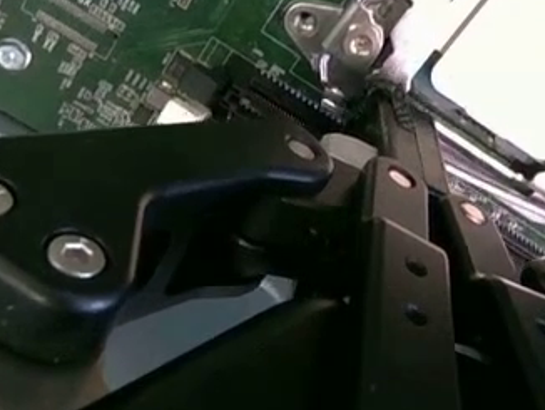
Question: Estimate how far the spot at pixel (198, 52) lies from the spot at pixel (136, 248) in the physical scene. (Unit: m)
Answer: Approximately 0.087m

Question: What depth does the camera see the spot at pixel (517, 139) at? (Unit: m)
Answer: Approximately 0.152m

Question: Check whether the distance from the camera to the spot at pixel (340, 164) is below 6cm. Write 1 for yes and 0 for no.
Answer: 0

